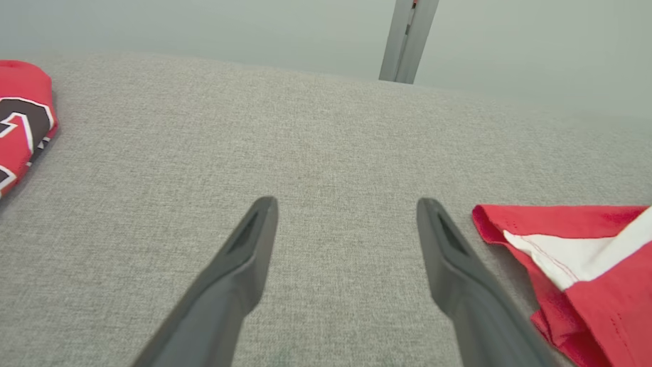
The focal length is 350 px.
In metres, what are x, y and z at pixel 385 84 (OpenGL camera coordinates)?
(0.067, 0.112, -0.395)

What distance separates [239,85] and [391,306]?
251 mm

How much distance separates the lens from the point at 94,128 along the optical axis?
0.820ft

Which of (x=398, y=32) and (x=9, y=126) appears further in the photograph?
(x=398, y=32)

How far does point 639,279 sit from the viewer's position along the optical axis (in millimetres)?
170

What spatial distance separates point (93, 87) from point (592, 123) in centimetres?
51.7

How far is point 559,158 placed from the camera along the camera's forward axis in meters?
0.301

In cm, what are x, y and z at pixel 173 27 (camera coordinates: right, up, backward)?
(-26.9, 27.7, -62.2)

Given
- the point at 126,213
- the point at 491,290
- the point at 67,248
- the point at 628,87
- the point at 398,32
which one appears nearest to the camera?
the point at 491,290

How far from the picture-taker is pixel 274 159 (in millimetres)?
246

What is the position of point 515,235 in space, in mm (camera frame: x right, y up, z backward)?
(112, -30, -200)

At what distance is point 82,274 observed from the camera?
0.164 m

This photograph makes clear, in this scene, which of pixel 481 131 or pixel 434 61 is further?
pixel 434 61

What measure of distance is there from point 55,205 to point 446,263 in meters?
0.211

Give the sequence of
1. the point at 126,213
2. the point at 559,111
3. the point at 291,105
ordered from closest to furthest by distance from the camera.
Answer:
the point at 126,213 < the point at 291,105 < the point at 559,111

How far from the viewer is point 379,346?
157 millimetres

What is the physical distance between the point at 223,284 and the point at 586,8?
0.845 meters

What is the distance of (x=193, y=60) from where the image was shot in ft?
1.250

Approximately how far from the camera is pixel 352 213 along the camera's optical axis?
0.215 m

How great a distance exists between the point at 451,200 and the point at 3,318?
9.73 inches

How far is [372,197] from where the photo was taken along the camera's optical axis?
0.228 metres

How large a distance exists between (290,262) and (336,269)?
25 millimetres

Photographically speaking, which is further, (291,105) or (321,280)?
(291,105)
